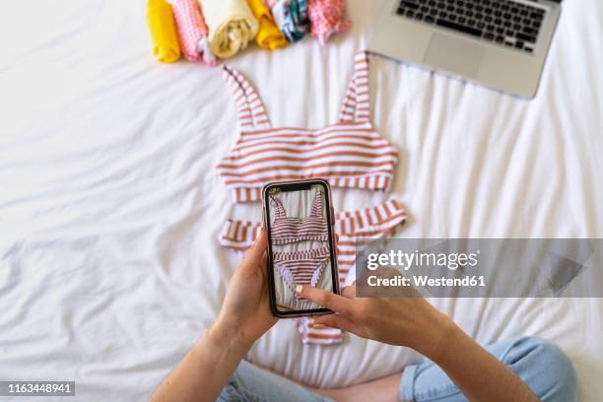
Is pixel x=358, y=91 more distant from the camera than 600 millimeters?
Yes.
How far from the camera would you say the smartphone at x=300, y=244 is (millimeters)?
863 millimeters.
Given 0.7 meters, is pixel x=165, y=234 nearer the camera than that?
No.
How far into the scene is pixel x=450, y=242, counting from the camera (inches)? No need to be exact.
40 inches.
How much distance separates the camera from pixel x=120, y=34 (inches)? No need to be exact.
47 inches.
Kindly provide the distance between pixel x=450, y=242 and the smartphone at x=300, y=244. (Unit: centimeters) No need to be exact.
25 centimeters.
